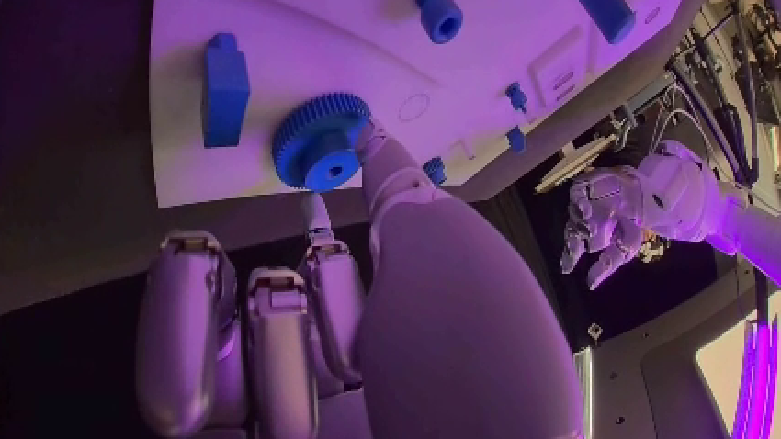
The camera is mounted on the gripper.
Which would a lidar pulse from the camera bounce back from sooner: the gear or the blue block at pixel [225, 89]?
Options: the blue block | the gear
Answer: the blue block
When painting this scene from back to front, would the gear be painted after the blue block at pixel [225, 89]?
Options: no | yes
Answer: no
